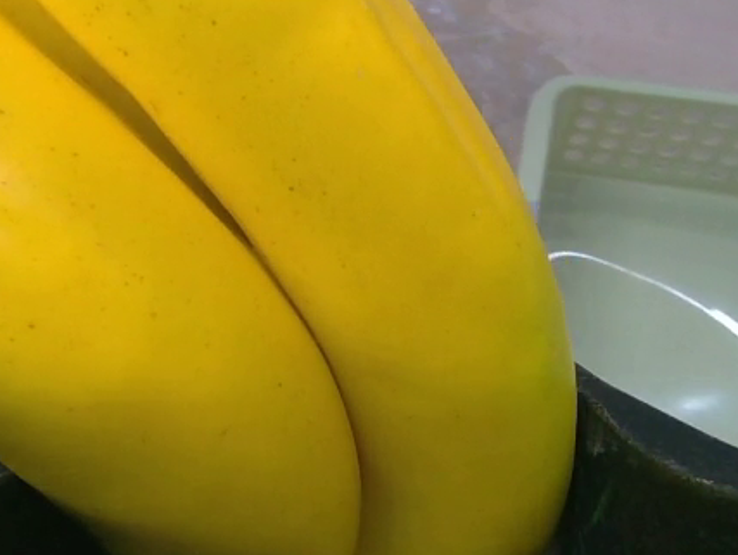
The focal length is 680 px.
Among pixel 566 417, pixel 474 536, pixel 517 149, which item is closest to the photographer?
pixel 474 536

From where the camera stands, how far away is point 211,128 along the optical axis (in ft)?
0.23

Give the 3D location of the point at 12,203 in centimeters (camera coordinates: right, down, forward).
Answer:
(-3.3, -0.7, 6.2)

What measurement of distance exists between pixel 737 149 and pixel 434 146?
31.4 cm

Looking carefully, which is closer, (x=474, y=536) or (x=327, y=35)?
(x=474, y=536)

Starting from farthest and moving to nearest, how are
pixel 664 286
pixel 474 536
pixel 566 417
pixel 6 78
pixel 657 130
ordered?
pixel 664 286 > pixel 657 130 > pixel 566 417 > pixel 6 78 > pixel 474 536

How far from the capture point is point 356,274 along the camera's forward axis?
76mm

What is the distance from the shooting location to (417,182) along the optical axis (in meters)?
0.07

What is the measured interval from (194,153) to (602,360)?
31.9 cm

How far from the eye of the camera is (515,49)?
1.344 ft

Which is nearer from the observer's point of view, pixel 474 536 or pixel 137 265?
pixel 474 536

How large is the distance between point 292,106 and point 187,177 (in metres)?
0.01

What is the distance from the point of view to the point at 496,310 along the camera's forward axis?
82mm

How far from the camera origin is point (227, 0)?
2.57 inches

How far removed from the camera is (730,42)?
0.40 metres

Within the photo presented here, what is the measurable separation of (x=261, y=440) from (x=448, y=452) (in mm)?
24

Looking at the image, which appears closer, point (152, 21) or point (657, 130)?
point (152, 21)

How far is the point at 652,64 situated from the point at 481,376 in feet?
1.24

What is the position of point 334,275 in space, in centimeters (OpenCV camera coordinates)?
(-0.4, 0.0, 7.6)

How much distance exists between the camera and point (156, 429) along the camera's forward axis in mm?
70

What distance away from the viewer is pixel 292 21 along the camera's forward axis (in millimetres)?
67

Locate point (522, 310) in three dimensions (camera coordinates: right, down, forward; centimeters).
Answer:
(1.9, 0.4, 8.5)
